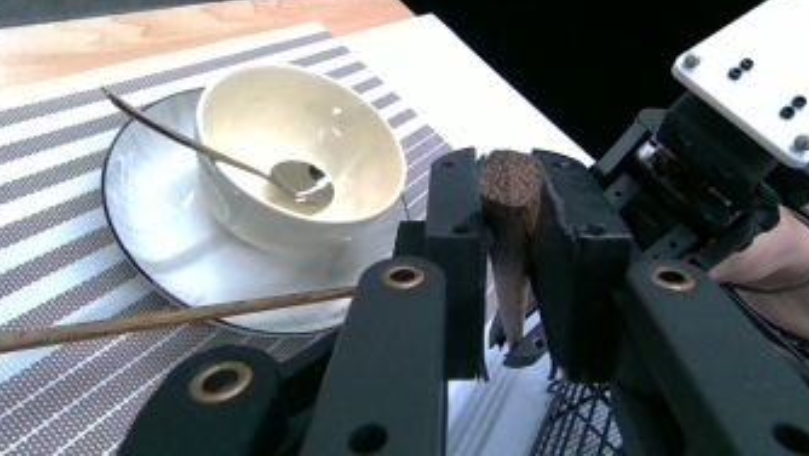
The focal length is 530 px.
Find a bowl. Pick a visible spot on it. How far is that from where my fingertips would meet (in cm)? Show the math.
Where the fingertips would meet: at (501, 199), depth ≈ 11.4 cm
Bowl: at (277, 112), depth ≈ 33.5 cm
Ahead = object depth - fingertip depth = 33.5 - 11.4 = 22.1 cm
Right of the fingertips ≈ -12.4 cm
Down from the fingertips ≈ -4.1 cm
Total distance = √(ahead² + right² + down²) = √(22.1² + (-12.4)² + (-4.1)²) = 25.7 cm
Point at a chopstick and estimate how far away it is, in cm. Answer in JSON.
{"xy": [10, 340], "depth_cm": 19.3}
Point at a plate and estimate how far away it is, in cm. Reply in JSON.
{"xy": [207, 268], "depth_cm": 28.4}
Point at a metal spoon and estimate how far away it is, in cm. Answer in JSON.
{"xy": [299, 178], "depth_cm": 33.1}
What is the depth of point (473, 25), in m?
1.449
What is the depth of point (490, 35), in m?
1.433
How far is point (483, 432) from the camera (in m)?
0.319
